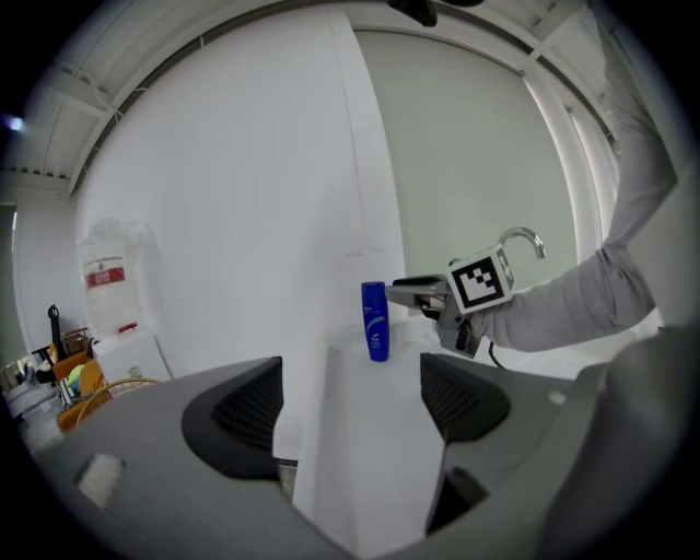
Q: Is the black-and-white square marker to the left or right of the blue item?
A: Right
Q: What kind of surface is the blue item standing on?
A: It is standing on a smooth white surface.
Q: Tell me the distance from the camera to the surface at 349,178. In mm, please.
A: 391
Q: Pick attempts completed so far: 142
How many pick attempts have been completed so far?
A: 142 pick attempts
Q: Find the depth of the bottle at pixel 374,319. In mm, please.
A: 333
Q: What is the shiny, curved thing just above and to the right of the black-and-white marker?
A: It looks like a curved metal faucet spout.
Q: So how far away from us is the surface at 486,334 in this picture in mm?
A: 188
